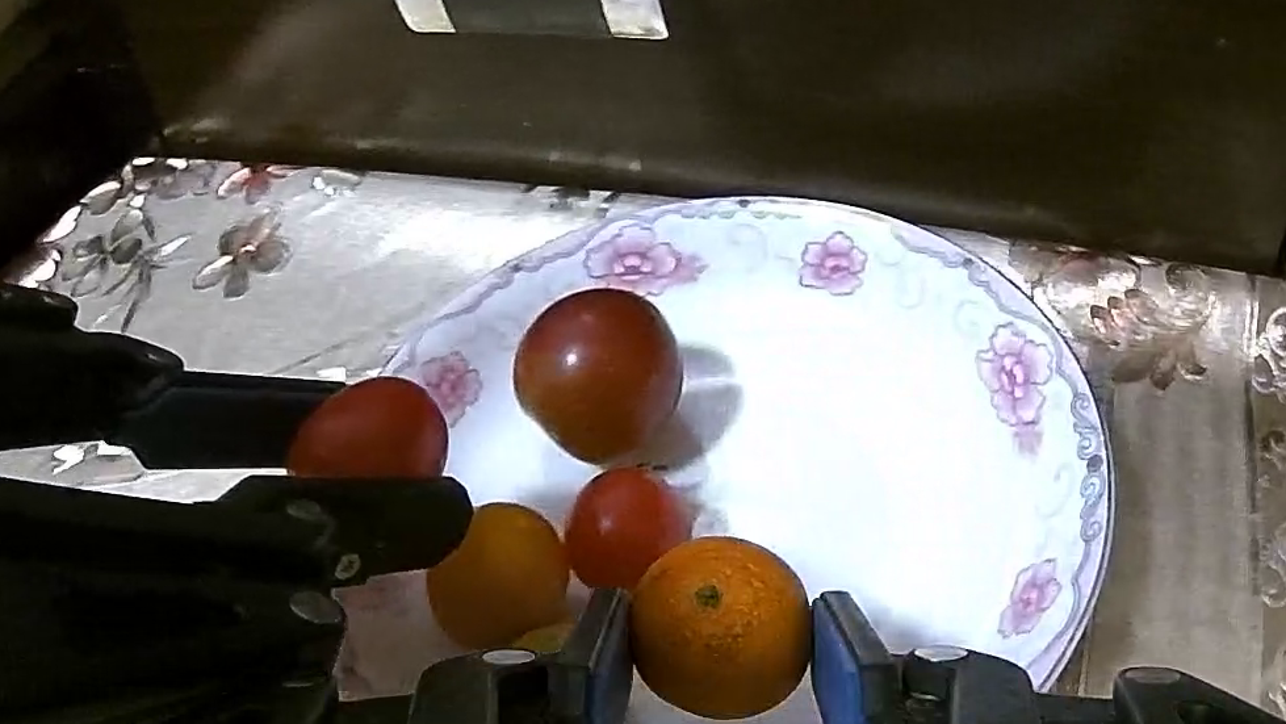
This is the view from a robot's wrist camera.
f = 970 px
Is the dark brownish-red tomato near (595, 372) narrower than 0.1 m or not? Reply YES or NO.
YES
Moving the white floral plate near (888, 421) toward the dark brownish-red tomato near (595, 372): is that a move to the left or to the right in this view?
left
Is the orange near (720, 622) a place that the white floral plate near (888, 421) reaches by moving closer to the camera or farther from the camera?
closer
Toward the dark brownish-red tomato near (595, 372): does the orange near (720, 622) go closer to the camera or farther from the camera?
farther
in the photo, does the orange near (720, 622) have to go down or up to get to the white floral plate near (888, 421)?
up
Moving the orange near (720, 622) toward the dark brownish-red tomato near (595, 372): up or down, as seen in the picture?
up
